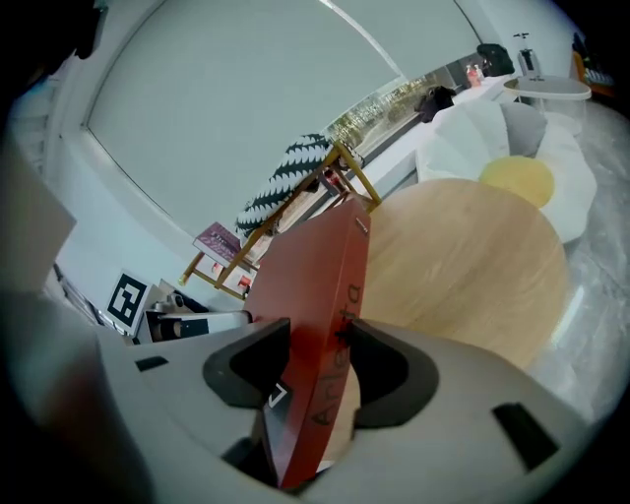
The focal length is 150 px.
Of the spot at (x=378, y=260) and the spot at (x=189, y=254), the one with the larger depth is the spot at (x=189, y=254).
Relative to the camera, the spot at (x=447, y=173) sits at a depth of 465 mm.
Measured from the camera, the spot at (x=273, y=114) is 616 mm away.
